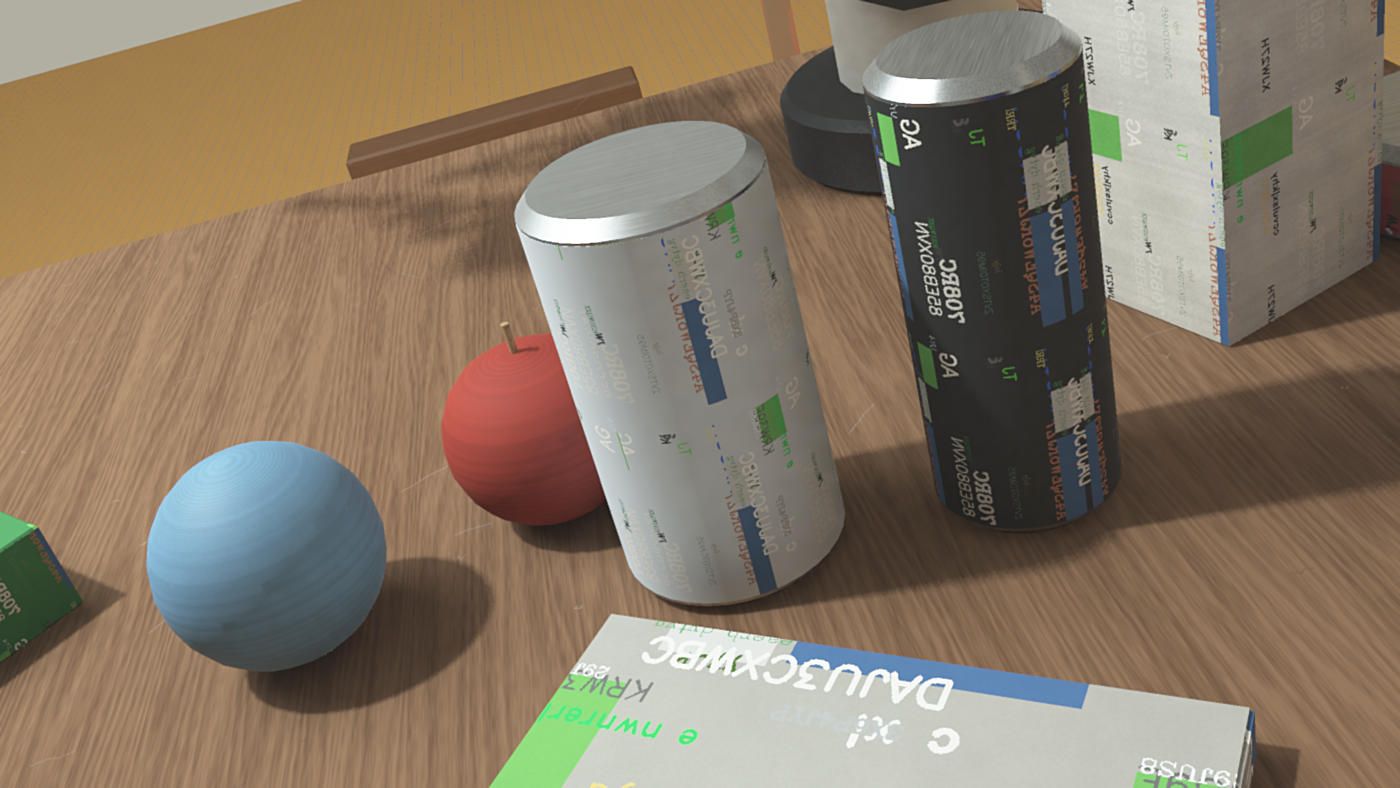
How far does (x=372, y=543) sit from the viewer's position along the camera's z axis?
0.394m

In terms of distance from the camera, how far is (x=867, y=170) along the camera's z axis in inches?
23.11

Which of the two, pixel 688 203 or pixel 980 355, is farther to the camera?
pixel 980 355

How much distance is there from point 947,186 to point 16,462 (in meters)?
0.428

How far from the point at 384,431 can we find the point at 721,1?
3042 millimetres

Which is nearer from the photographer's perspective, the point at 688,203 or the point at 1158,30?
the point at 688,203

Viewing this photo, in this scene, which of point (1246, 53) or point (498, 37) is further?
point (498, 37)

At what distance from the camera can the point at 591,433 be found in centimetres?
37.1

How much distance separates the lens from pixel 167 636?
439 mm

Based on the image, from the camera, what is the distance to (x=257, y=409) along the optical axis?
22.09 inches

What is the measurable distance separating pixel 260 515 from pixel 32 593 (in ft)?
0.433

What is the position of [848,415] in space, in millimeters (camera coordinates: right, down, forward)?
(49, 7, 455)

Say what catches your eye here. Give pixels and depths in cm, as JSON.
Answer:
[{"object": "ball", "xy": [266, 556], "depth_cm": 37.1}]

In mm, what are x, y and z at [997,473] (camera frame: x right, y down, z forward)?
(80, 21, 370)

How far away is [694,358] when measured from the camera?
1.120 feet

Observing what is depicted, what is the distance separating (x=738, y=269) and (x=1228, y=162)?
0.545ft

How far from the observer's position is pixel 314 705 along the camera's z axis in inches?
15.45

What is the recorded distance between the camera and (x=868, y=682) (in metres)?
0.330
